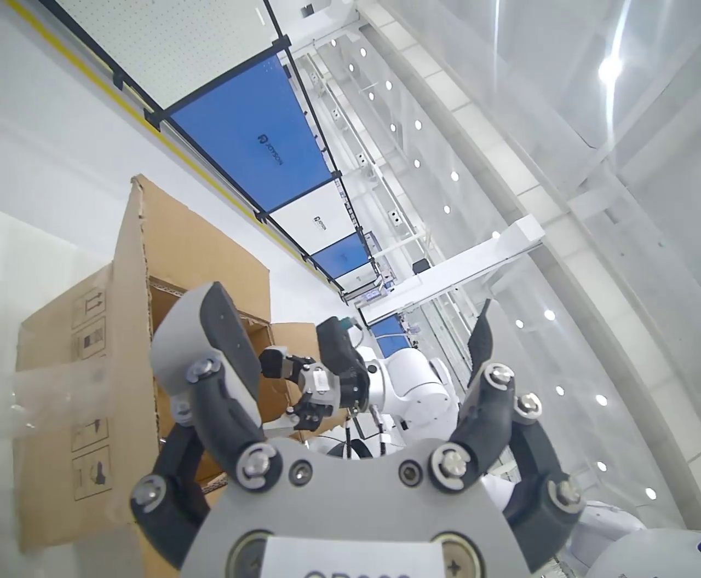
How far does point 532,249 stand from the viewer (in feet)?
23.614

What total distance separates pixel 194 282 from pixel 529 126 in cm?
925.2

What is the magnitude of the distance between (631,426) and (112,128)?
11423mm

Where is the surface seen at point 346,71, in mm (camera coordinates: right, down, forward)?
(-430, -8421, 9815)

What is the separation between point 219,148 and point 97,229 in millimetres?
1551

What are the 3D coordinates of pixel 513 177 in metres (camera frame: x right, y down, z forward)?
(4.251, -3.045, 6.973)

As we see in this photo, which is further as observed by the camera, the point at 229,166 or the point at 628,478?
the point at 628,478

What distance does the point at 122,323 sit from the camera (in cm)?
21.5

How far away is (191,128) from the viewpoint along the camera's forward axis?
78.73 inches

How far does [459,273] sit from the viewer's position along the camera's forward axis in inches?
290.22

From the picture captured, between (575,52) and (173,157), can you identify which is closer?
(173,157)

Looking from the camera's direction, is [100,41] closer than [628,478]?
Yes

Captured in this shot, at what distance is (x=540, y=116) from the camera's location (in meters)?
6.492

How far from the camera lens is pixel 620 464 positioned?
712.2cm

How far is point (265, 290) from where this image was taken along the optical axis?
540mm

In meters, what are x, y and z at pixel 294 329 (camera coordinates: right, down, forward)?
(-0.134, 0.089, 0.566)

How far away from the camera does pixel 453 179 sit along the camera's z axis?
27.886 ft

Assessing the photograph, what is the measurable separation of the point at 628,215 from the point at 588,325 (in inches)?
116.21

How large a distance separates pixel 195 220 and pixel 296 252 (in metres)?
3.900

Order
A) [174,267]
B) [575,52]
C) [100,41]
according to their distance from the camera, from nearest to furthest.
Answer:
[174,267] < [100,41] < [575,52]

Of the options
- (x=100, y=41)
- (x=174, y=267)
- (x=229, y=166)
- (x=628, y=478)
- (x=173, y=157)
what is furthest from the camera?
(x=628, y=478)

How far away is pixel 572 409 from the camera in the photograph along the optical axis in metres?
8.305

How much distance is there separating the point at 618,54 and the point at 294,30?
931.7 centimetres
